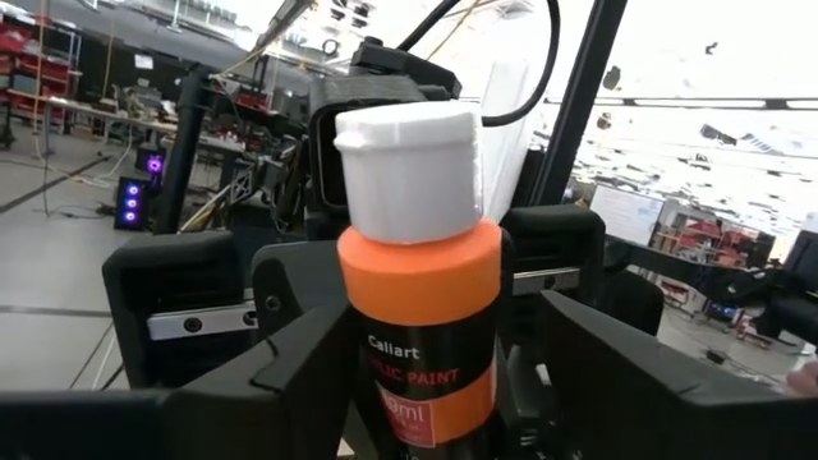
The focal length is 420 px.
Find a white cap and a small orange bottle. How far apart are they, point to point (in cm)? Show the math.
White cap: pixel (404, 142), depth ≈ 6.4 cm
Small orange bottle: pixel (418, 244), depth ≈ 7.1 cm
Gap in the image plane ≈ 1.6 cm
Depth gap = 7.1 - 6.4 = 0.7 cm
Total distance = sqrt(gap in the image plane^2 + depth gap^2) = sqrt(1.6^2 + 0.7^2) = 1.7 cm
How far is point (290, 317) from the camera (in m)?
0.13
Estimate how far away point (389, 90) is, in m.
0.16
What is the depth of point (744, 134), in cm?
340.6
